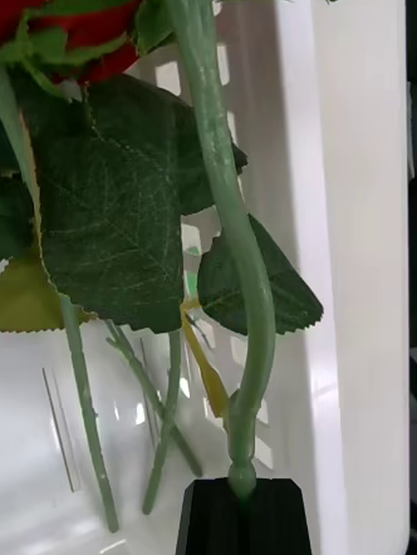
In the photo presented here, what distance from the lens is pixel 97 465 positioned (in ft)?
0.864

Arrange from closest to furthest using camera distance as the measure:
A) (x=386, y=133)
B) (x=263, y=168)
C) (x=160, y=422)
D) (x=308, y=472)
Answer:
(x=263, y=168) → (x=308, y=472) → (x=160, y=422) → (x=386, y=133)

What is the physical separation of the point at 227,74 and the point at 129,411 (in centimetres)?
18.0

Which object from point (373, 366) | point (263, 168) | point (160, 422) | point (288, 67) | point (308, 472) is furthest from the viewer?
point (373, 366)

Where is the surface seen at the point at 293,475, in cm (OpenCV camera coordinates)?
(3.7, 8.6, 21.8)

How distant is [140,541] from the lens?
0.912ft

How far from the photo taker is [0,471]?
24.9 cm

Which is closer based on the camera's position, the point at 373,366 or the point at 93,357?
the point at 93,357

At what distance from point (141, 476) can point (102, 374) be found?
0.222ft

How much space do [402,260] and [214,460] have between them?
197 millimetres

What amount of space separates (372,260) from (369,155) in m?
0.075

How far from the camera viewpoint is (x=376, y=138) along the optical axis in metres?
0.324

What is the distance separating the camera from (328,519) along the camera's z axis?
21.2 cm

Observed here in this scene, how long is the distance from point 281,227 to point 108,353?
0.125m

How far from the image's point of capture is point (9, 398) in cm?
24.2

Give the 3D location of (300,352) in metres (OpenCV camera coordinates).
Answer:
(0.035, 0.028, 0.190)

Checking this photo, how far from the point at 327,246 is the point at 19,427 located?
173mm

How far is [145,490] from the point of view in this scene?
0.939ft

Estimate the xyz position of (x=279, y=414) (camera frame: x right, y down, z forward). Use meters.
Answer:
(0.031, 0.059, 0.215)

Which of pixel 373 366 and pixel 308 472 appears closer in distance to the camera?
pixel 308 472

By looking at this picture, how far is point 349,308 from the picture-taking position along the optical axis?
13.64 inches

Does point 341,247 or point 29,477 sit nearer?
point 29,477

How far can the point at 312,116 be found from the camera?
165mm
